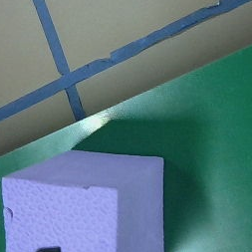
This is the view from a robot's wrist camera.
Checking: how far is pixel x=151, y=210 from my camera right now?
about 9.7 inches
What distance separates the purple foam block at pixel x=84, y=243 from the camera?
about 8.6 inches
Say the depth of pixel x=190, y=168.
about 9.9 inches
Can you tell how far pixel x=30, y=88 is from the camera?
about 14.9 inches
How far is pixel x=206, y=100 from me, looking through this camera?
about 9.6 inches
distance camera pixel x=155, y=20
about 12.7 inches
